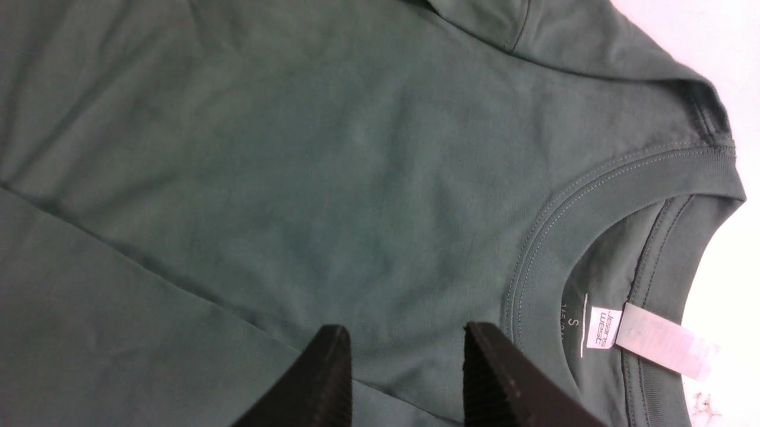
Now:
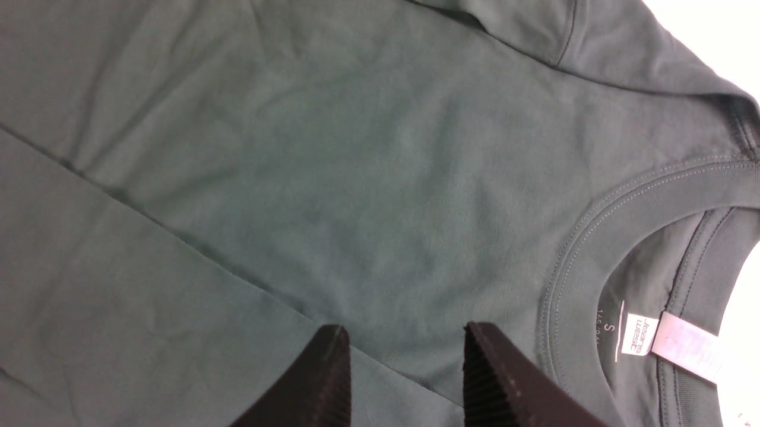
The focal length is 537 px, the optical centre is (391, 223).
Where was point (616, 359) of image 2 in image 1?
[581, 354]
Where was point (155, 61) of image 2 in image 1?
[82, 60]
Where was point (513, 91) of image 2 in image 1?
[469, 81]
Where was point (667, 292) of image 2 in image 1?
[629, 282]
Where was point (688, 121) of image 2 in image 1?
[646, 107]
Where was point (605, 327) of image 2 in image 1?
[570, 322]
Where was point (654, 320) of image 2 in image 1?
[617, 312]
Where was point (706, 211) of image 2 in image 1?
[667, 199]
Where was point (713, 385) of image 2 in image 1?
[678, 375]
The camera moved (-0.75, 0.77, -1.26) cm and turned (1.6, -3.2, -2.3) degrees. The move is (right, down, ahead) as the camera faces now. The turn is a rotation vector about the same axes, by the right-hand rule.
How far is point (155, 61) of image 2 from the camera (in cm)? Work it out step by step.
Same point in image 1: (82, 60)
Lens distortion: small
Corrected for the turn = (82, 60) rotated by (-1.6, 3.2, 2.3) degrees = (129, 70)
Parallax in x = 129 - 155 = -26 px
Pixels from centre = 129 - 391 = -262 px
Depth = (focal length · move right - pixels from centre · move ahead) / parallax = (537 · (-0.75) - (-262) · (-1.26)) / (-26) = (-402.75 - 330.12) / (-26) = -732.87 / (-26) = 28.2 cm
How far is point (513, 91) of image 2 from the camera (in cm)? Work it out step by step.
Same point in image 1: (469, 81)
Lens distortion: small
Corrected for the turn = (469, 81) rotated by (-1.6, 3.2, 2.3) degrees = (505, 99)
Parallax in x = 505 - 513 = -8 px, too small to triangulate
Depth ≈ 28.7 cm
